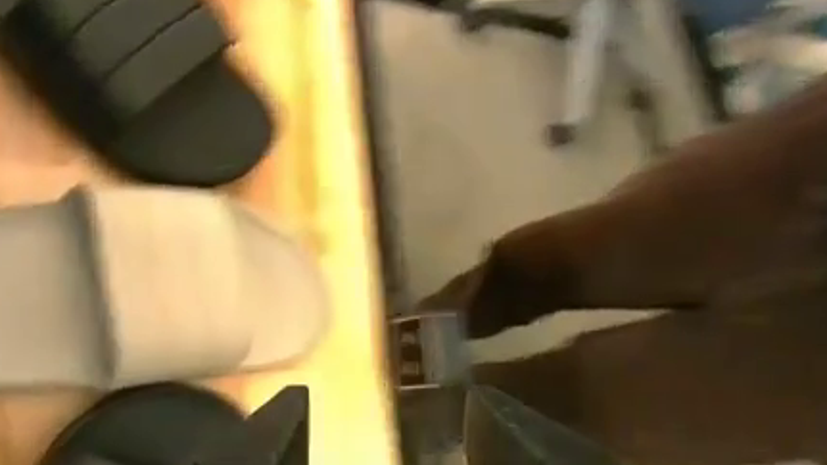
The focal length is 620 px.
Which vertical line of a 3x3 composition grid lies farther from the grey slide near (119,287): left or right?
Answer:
Right.
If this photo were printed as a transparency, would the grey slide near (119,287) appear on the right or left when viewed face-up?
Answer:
Left.
